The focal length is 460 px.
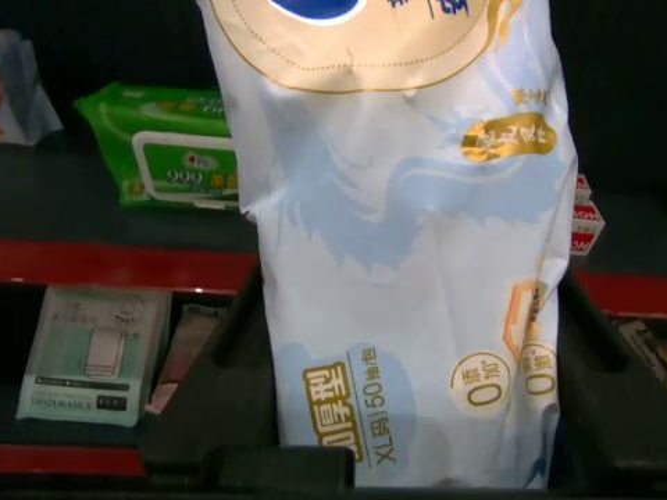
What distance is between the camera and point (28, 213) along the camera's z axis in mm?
447

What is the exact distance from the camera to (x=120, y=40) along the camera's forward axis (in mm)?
510

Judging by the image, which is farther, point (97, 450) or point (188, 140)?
point (97, 450)

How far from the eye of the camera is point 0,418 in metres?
0.73

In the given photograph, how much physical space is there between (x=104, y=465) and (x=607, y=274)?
744 mm

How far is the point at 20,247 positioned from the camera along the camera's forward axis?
0.42 metres

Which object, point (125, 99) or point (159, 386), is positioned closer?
point (125, 99)

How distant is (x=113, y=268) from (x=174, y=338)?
415 millimetres

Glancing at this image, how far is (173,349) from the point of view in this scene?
0.79 metres

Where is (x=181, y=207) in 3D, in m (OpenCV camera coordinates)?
(-0.146, -0.041, 0.446)

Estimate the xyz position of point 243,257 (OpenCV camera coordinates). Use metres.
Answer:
(-0.080, 0.007, 0.411)

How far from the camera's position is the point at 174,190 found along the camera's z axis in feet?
1.42

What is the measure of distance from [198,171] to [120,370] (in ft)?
1.49

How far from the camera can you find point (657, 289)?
41.4 centimetres

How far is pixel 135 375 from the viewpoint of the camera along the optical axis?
2.381 ft

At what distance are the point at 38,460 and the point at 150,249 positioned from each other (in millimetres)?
527
